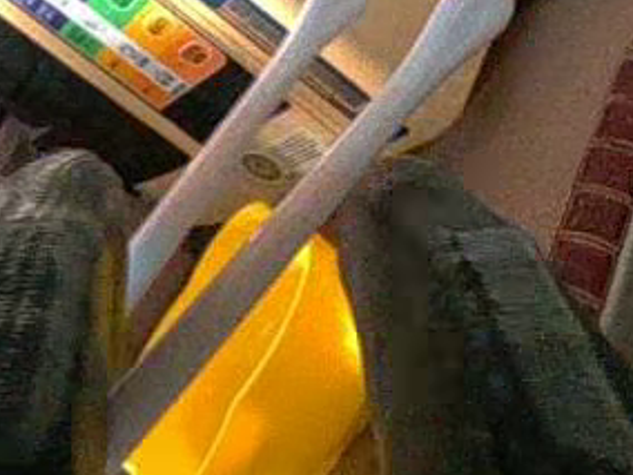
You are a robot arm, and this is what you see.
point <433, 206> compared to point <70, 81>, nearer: point <433, 206>
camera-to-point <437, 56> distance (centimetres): 10.7
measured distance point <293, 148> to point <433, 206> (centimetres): 31.5
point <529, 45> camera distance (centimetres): 38.7
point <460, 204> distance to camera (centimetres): 8.5
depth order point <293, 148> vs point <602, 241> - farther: point <293, 148>
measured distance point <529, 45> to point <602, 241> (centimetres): 11.6
